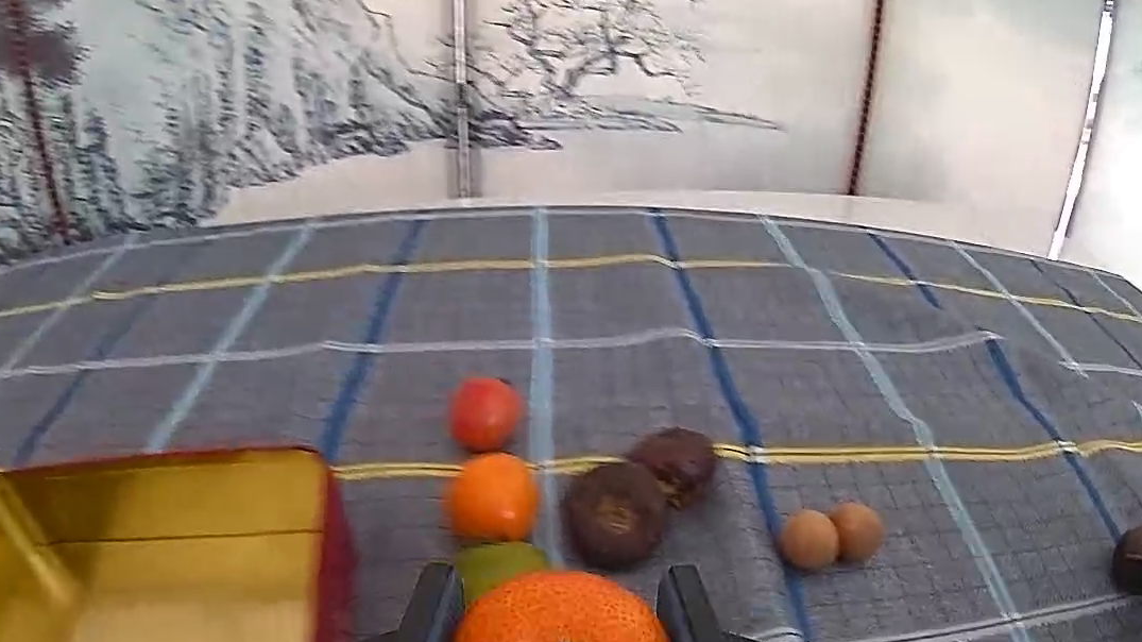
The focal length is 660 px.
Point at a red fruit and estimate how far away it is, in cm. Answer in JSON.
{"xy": [487, 406], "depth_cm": 29.7}
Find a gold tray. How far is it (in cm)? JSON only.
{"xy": [155, 593], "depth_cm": 23.1}
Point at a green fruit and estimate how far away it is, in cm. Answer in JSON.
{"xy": [515, 555], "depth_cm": 22.0}
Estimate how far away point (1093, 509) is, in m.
0.27
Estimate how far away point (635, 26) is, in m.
0.62
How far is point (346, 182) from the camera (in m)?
0.67
